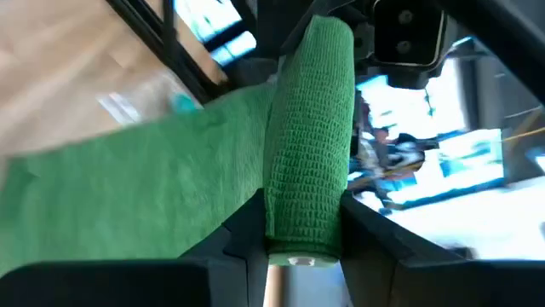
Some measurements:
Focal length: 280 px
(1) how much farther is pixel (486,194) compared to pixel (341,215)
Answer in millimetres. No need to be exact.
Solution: Pixel (486,194) is farther by 3411 mm.
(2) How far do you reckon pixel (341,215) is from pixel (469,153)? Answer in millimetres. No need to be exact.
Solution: I'd say 4010 mm.
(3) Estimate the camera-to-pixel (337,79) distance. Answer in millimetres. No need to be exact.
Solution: Depth: 115 mm.
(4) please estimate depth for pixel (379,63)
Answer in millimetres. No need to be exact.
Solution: Roughly 198 mm from the viewpoint.
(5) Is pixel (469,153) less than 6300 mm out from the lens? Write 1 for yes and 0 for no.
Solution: 1
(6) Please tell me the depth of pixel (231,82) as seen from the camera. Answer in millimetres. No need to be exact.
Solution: Approximately 622 mm.
